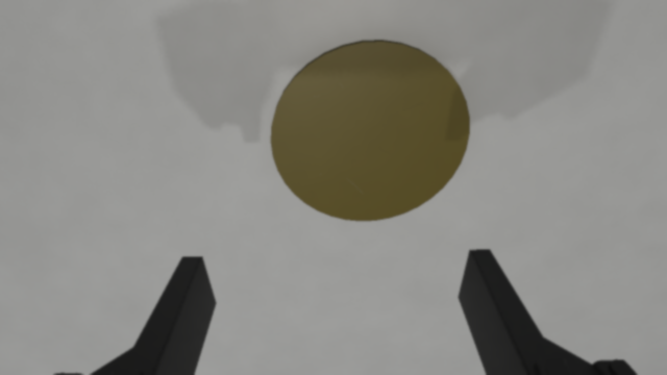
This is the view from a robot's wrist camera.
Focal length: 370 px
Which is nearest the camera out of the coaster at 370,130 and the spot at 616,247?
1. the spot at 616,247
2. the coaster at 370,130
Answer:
2
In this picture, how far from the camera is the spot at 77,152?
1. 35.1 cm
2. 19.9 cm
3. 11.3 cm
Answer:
2
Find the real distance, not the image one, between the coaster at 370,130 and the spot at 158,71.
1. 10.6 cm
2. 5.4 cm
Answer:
1
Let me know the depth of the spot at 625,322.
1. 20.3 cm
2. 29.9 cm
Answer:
2
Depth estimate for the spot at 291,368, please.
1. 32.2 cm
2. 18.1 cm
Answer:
1
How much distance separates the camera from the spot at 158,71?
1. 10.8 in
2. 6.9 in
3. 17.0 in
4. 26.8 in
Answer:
2
